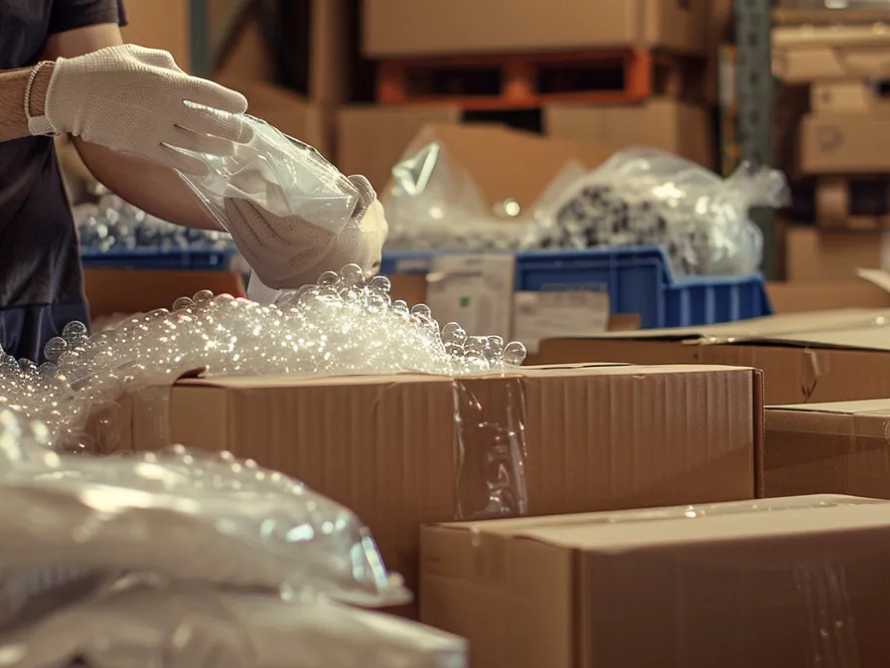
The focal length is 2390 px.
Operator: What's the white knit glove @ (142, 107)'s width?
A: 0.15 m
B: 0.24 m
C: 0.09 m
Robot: C
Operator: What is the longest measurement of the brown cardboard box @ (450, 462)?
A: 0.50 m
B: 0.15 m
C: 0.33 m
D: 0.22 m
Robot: A
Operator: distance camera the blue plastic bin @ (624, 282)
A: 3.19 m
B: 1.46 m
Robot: A
